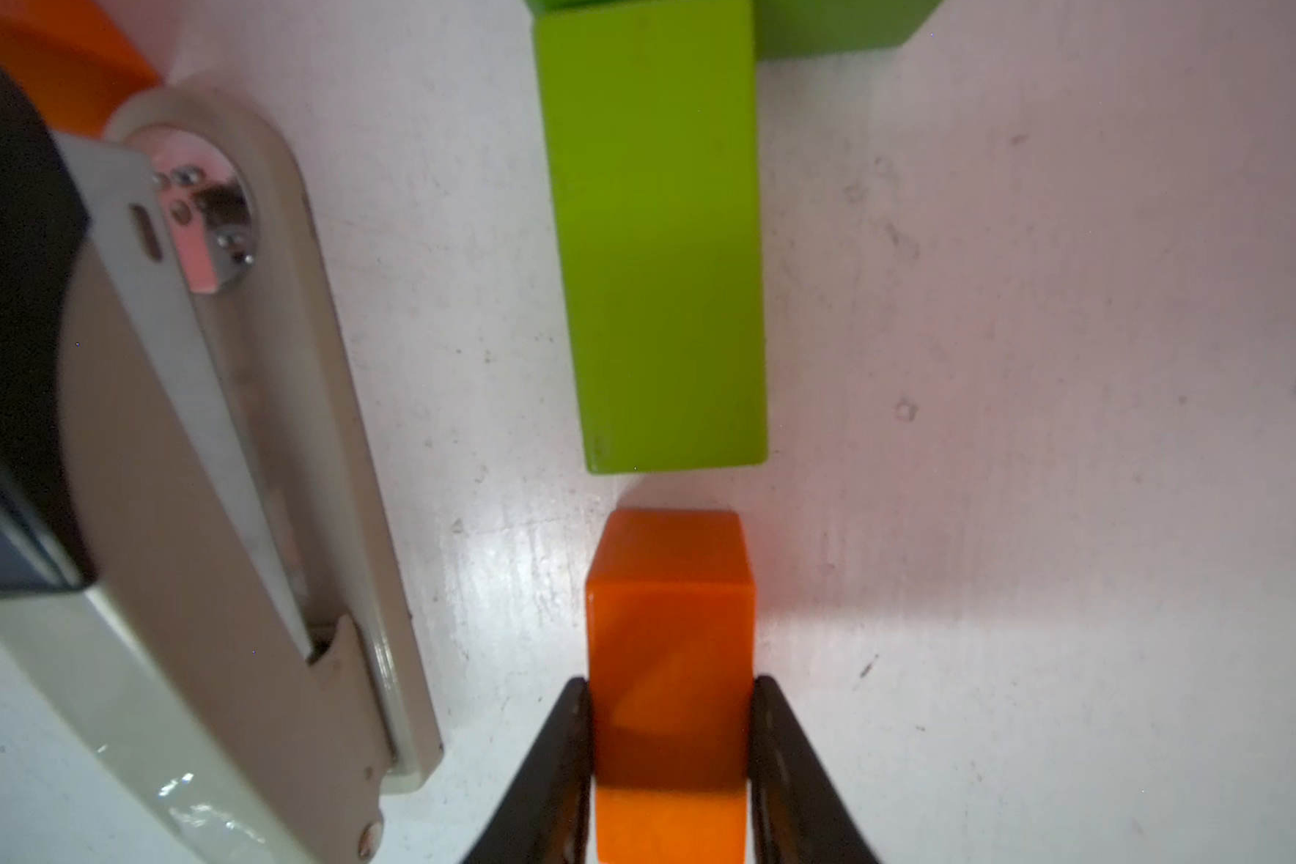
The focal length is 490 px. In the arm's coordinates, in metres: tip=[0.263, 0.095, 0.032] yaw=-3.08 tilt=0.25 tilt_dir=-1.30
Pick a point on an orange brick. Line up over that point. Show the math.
Orange brick: at (671, 593)
Going straight down, the gripper lands at: (685, 704)
Error right in the image ≈ -0.001 m
Error up in the image ≈ 0.026 m
Image right, in the arm's axes = (cos(yaw), sin(yaw)) = (cos(-3.08), sin(-3.08)) = (-0.998, -0.062)
Image up, in the arm's axes = (-sin(yaw), cos(yaw)) = (0.062, -0.998)
Move = error right * image right + error up * image up = -0.001 * (-0.998, -0.062) + 0.026 * (0.062, -0.998) = (0.003, -0.026) m
Target = tip + move = (0.263, 0.095) + (0.003, -0.026) = (0.266, 0.069) m
Length of the move = sqrt(0.003^2 + (-0.026)^2) = 0.026 m
Lined up before the move (within 0.02 m)? 0.026 >= 0.02, so no
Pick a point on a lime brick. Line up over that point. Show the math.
Lime brick: at (658, 237)
Going straight down, the gripper lands at: (685, 704)
Error right in the image ≈ -0.003 m
Error up in the image ≈ 0.079 m
Image right, in the arm's axes = (cos(yaw), sin(yaw)) = (cos(-3.08), sin(-3.08)) = (-0.998, -0.062)
Image up, in the arm's axes = (-sin(yaw), cos(yaw)) = (0.062, -0.998)
Move = error right * image right + error up * image up = -0.003 * (-0.998, -0.062) + 0.079 * (0.062, -0.998) = (0.008, -0.079) m
Target = tip + move = (0.263, 0.095) + (0.008, -0.079) = (0.271, 0.016) m
Length of the move = sqrt(0.008^2 + (-0.079)^2) = 0.079 m
Lined up before the move (within 0.02 m)? 0.079 >= 0.02, so no
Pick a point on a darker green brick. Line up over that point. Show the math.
Darker green brick: at (830, 15)
Going straight down, the gripper lands at: (685, 704)
Error right in the image ≈ 0.022 m
Error up in the image ≈ 0.111 m
Image right, in the arm's axes = (cos(yaw), sin(yaw)) = (cos(-3.08), sin(-3.08)) = (-0.998, -0.062)
Image up, in the arm's axes = (-sin(yaw), cos(yaw)) = (0.062, -0.998)
Move = error right * image right + error up * image up = 0.022 * (-0.998, -0.062) + 0.111 * (0.062, -0.998) = (-0.015, -0.112) m
Target = tip + move = (0.263, 0.095) + (-0.015, -0.112) = (0.248, -0.017) m
Length of the move = sqrt((-0.015)^2 + (-0.112)^2) = 0.113 m
Lined up before the move (within 0.02 m)? 0.113 >= 0.02, so no
